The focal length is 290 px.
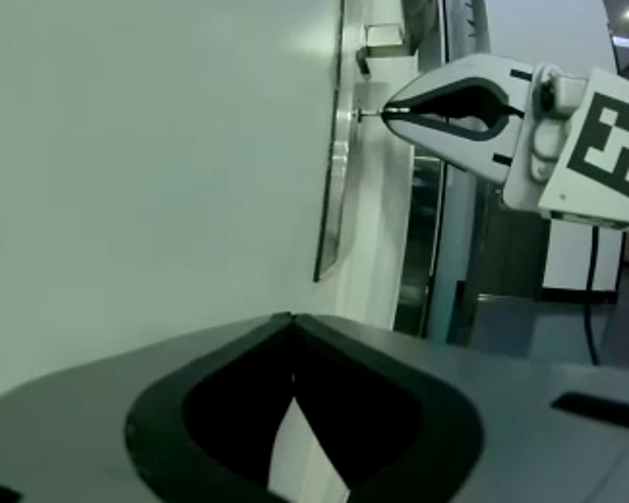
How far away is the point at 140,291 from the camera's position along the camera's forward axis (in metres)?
0.075

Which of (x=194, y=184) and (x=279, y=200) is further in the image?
(x=279, y=200)

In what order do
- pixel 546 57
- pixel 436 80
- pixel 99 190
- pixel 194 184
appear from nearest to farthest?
pixel 99 190 → pixel 194 184 → pixel 436 80 → pixel 546 57

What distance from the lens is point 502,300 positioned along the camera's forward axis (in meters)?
2.798

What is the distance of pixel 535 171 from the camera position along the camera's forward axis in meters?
0.176

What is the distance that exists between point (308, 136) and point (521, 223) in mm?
3312

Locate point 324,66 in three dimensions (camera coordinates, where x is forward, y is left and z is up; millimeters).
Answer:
(164, -8, 119)

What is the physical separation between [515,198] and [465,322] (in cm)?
49.5

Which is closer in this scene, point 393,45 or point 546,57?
point 393,45

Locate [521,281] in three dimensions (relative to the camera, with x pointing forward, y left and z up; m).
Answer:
(2.785, -2.102, -0.405)

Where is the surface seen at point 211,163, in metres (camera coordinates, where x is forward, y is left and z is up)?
(0.090, 0.034, 0.028)

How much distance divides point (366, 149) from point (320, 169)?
0.105 meters

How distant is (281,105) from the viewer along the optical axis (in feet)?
0.405

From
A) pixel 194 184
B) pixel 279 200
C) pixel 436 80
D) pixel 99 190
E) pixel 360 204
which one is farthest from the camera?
pixel 360 204

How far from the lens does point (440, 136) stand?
0.195 meters

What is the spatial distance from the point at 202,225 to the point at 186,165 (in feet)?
0.072

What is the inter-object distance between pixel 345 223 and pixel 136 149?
218mm

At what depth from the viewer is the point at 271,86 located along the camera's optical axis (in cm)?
11.2

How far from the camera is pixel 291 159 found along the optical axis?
0.144 m

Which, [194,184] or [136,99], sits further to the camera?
[194,184]

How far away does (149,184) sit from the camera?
0.227ft

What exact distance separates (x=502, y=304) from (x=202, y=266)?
10.513ft

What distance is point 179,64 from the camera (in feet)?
0.213
